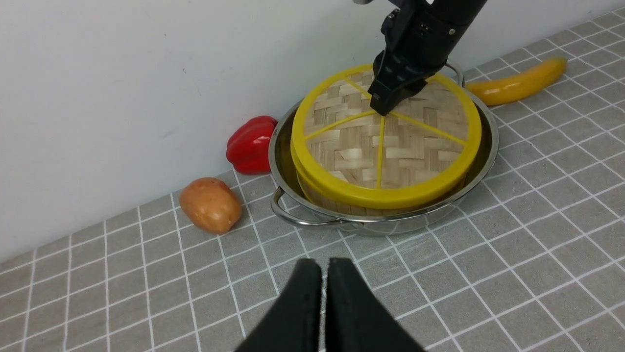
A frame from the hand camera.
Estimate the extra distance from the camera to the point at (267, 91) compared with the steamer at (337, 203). approx. 4.3 inches
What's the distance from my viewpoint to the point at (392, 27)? approx. 16.4 inches
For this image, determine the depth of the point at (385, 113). approx. 19.4 inches
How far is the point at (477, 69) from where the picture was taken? approx. 29.0 inches
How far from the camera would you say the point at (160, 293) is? approx. 20.1 inches
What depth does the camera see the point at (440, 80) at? approx. 21.5 inches
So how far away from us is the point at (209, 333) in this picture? approx. 18.2 inches
